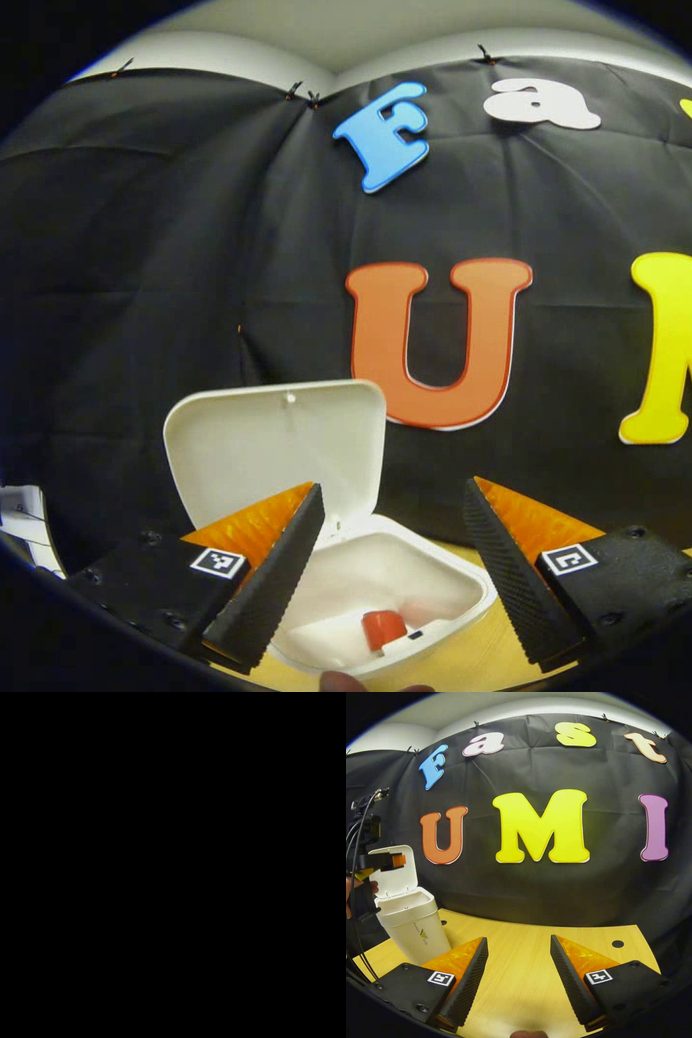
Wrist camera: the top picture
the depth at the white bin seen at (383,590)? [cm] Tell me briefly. The white bin seen at (383,590) appears at a camera distance of 24.4cm.
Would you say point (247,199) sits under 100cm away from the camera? Yes.
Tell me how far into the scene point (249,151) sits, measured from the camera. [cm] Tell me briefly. The estimated depth of point (249,151) from the camera is 61.4cm.
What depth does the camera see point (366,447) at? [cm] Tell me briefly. The depth of point (366,447) is 27.0cm.
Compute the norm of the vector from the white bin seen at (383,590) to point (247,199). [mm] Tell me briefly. The distance of the white bin seen at (383,590) from point (247,199) is about 839mm.
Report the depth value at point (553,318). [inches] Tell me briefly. From the lens, point (553,318) is about 13.8in away.
